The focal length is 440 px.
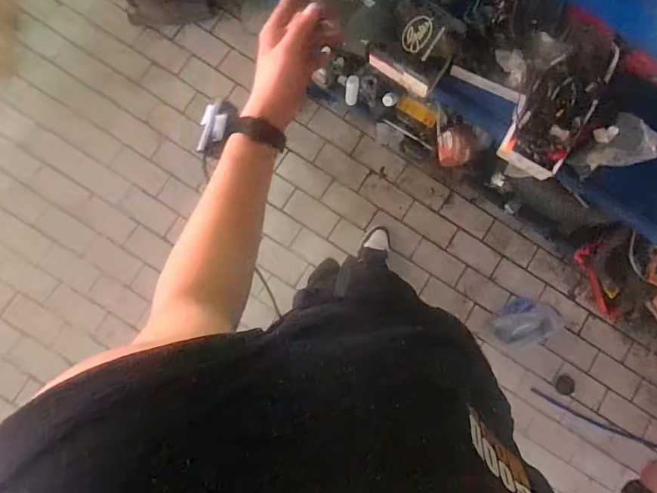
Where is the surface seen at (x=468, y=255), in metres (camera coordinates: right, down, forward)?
(0.551, 0.034, 1.660)

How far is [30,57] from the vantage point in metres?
1.689

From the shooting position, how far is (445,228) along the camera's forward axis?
65.09 inches

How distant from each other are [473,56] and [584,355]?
4.213 feet

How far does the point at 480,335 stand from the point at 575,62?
43.43 inches

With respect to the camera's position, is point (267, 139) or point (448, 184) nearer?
point (267, 139)

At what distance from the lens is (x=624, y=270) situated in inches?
52.96

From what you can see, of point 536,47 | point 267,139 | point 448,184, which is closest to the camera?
point 267,139

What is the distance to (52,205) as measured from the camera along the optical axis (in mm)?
1724

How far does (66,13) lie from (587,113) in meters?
1.818

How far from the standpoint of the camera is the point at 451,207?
1.647 meters

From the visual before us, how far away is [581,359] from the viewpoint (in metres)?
1.626

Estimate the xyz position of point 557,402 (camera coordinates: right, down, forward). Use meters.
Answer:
(0.890, 0.603, 1.648)

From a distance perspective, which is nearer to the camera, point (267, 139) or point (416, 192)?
point (267, 139)

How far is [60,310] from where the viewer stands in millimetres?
1706

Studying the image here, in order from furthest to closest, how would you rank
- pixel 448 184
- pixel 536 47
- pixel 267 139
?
1. pixel 448 184
2. pixel 536 47
3. pixel 267 139

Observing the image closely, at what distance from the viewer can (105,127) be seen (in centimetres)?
168.8

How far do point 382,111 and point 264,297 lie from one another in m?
0.756

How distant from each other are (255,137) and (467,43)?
2.187 ft

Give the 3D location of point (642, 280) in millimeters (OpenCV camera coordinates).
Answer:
(1027, 115, 1317)

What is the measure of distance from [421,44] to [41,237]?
151.3 cm

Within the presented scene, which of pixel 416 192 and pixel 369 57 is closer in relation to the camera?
pixel 369 57

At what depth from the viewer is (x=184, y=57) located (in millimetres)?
1695
